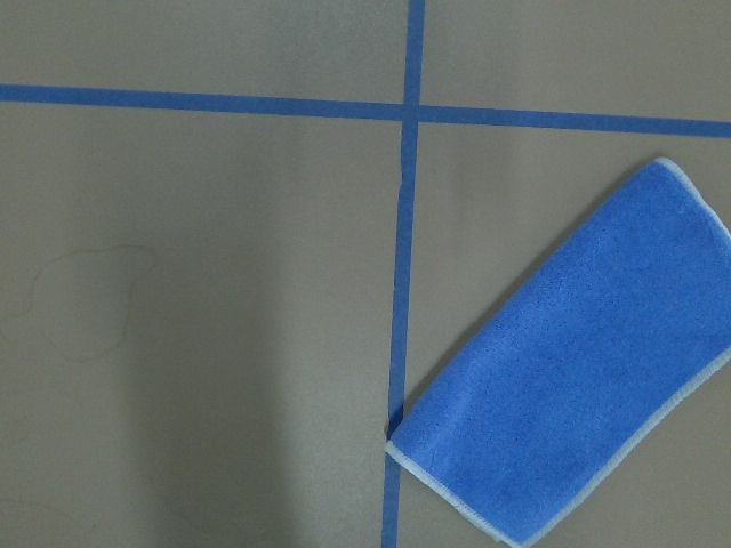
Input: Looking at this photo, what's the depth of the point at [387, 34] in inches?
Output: 12.6 in
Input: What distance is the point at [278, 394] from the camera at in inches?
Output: 13.2 in
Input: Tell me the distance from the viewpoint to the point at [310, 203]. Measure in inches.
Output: 12.9 in
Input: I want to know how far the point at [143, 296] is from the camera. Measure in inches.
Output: 12.9 in
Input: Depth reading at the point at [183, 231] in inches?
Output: 12.8 in
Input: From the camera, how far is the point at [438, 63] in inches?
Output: 12.7 in
